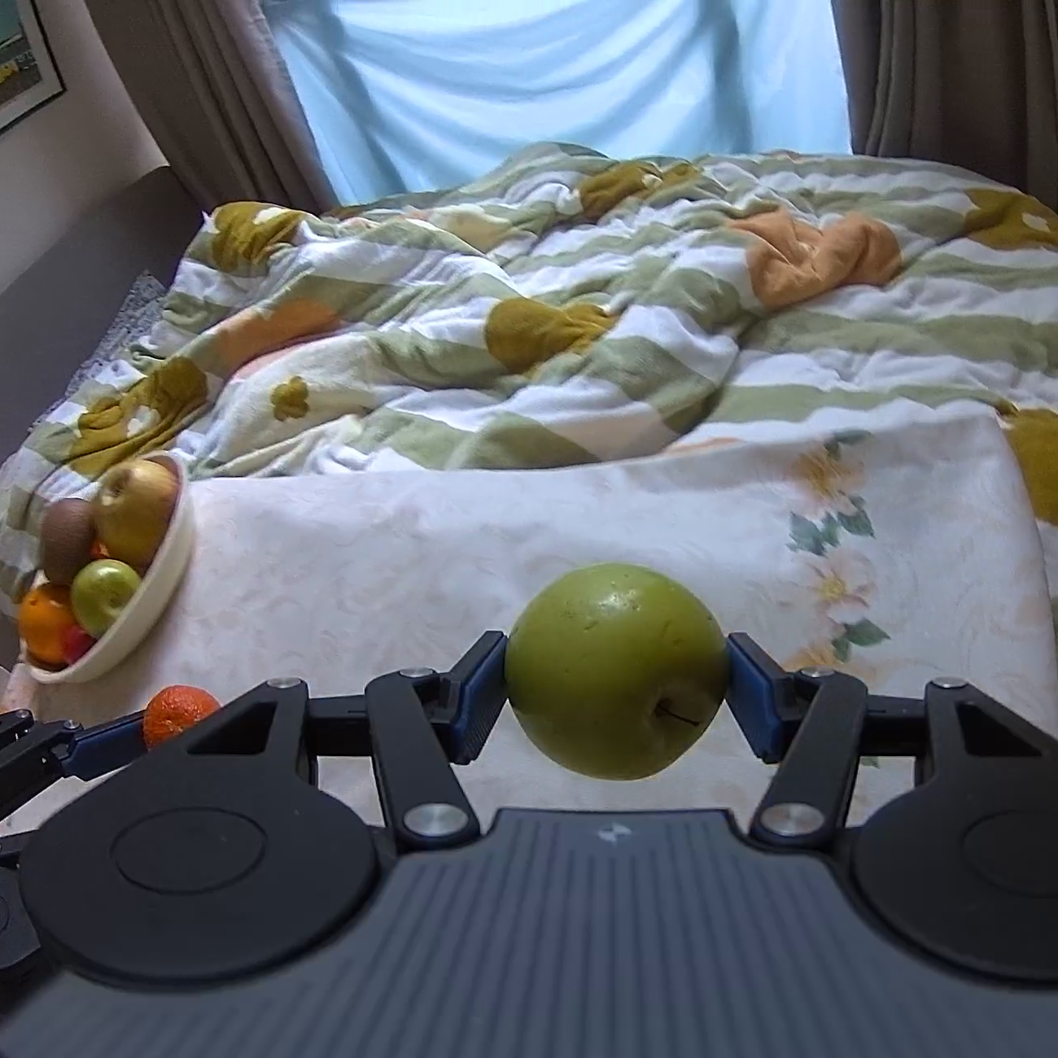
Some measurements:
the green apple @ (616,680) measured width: 4.7 centimetres
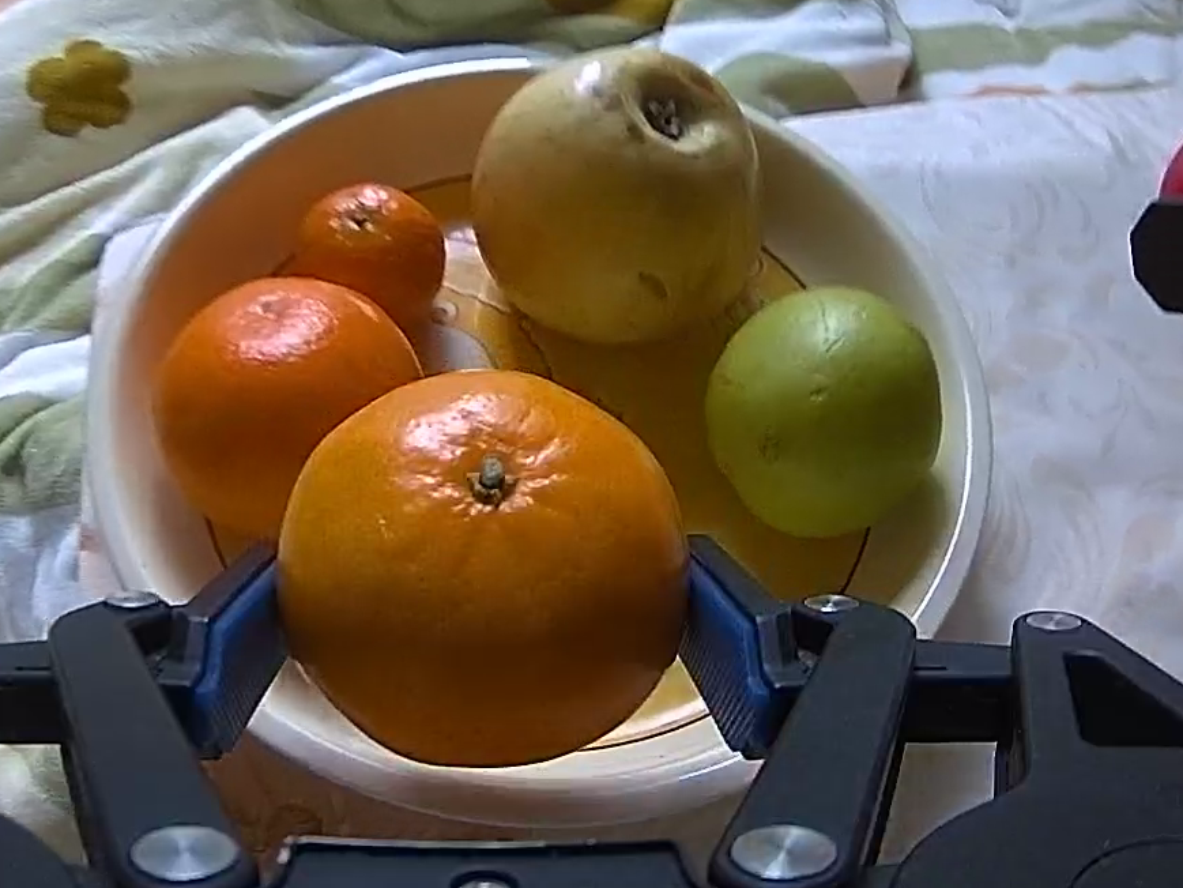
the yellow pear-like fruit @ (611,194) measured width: 6.6 centimetres
